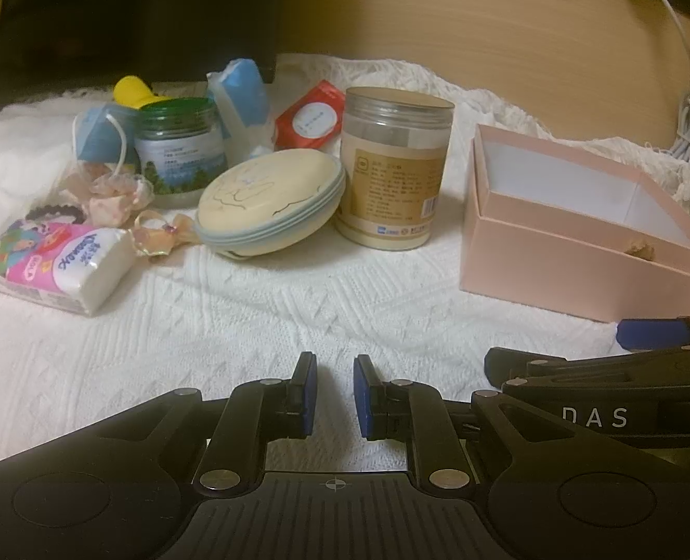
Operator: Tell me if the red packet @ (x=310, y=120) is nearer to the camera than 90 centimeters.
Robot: yes
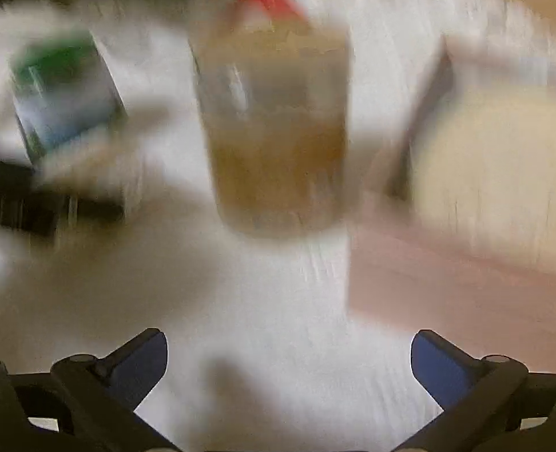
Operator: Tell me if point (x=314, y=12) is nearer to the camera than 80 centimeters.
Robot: yes
